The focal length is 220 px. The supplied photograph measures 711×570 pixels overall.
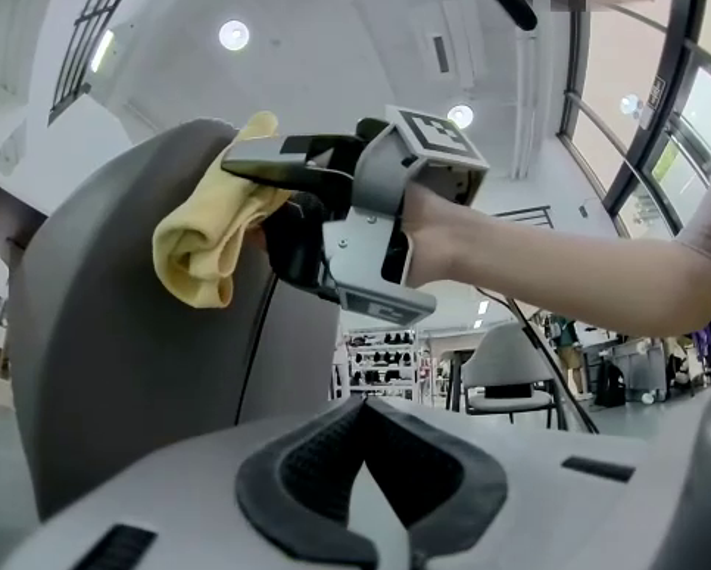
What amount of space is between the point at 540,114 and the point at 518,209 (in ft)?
6.823

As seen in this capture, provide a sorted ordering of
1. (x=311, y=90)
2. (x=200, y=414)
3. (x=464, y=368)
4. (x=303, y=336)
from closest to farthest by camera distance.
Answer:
(x=200, y=414), (x=303, y=336), (x=464, y=368), (x=311, y=90)

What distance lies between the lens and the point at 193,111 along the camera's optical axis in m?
3.969

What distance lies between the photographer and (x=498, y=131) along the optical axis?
164.51 inches

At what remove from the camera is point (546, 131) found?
2980 millimetres

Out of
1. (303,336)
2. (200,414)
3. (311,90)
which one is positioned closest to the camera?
(200,414)

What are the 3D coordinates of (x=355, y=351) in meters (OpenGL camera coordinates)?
(-0.005, -1.434, -4.676)

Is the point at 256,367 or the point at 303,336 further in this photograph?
the point at 303,336

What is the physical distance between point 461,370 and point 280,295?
45.28 inches

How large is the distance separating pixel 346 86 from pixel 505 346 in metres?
5.465

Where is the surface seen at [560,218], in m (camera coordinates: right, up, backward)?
(4.130, 1.379, -3.436)

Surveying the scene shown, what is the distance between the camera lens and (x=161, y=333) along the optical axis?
148 millimetres

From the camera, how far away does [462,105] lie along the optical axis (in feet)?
10.726

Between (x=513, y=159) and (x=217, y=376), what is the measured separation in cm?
666.0

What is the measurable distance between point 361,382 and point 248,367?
5086mm

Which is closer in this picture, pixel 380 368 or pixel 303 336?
pixel 303 336

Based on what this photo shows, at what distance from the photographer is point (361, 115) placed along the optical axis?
14.617ft

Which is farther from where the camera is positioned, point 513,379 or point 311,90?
point 311,90

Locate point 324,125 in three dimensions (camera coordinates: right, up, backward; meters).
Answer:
(-0.769, 3.863, -4.740)

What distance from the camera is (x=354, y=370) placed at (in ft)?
15.722

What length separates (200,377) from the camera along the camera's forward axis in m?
0.175

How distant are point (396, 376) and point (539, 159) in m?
5.766

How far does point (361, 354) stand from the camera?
4885mm
